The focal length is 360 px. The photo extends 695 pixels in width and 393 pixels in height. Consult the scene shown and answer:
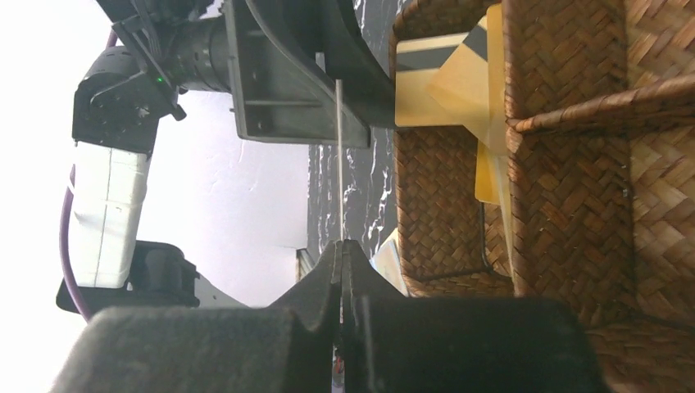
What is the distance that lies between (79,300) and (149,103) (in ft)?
0.752

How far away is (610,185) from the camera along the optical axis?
17.5cm

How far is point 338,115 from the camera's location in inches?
7.66

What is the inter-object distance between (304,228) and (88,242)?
0.599 m

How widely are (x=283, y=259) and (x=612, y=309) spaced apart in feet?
2.698

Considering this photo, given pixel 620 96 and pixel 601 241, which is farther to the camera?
pixel 601 241

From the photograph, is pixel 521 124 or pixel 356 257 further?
pixel 521 124

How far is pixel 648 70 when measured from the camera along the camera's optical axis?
0.170 m

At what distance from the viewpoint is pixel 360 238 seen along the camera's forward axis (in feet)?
1.752

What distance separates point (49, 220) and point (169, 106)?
2.140 feet

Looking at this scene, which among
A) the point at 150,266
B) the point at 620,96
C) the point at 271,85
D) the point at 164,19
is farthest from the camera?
the point at 150,266

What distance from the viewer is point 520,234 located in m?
0.153

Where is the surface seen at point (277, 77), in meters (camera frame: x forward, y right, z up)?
(0.213, -0.043, 0.074)

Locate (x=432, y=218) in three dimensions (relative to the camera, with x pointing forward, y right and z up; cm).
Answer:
(26.4, 6.2, -1.3)

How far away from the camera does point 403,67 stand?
0.759 ft

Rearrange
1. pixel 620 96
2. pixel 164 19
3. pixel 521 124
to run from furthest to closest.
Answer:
pixel 164 19, pixel 521 124, pixel 620 96

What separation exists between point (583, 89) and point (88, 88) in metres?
0.319

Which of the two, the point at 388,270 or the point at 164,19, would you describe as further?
the point at 388,270

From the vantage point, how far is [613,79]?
0.577ft

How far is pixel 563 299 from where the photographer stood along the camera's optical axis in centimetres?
16.3

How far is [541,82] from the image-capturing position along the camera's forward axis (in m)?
0.159

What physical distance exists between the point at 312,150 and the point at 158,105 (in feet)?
1.633

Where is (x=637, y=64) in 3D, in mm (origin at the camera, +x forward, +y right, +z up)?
(175, 144, 68)
